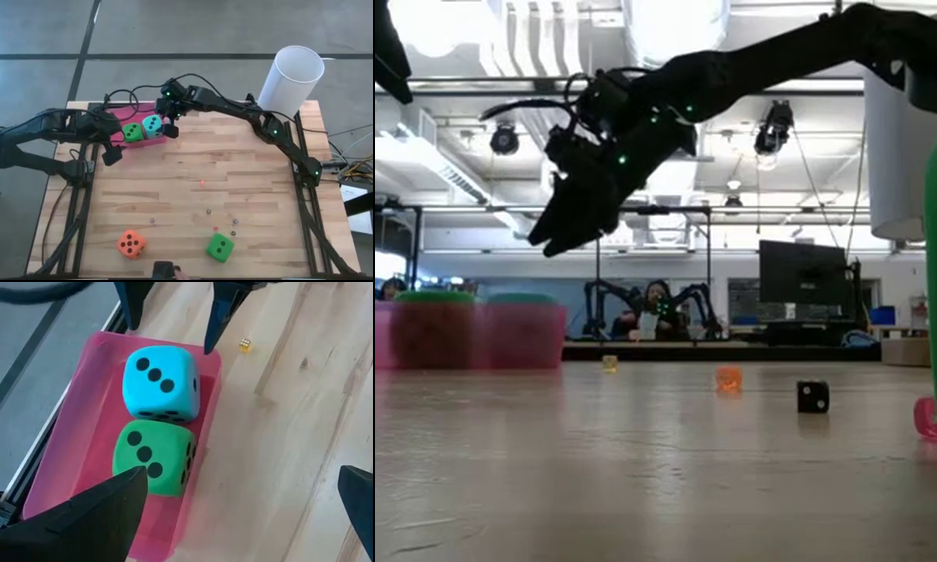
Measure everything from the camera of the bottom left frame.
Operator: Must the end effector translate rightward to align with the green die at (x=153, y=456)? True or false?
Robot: false
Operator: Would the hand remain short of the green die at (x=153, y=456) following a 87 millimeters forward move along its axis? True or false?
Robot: true
